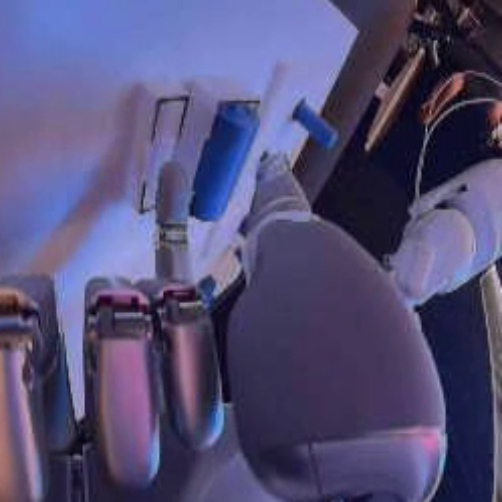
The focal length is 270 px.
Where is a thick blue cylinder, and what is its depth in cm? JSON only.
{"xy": [236, 126], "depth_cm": 13.4}
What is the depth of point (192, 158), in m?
0.146
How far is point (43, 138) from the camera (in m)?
0.088
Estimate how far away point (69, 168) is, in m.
0.106
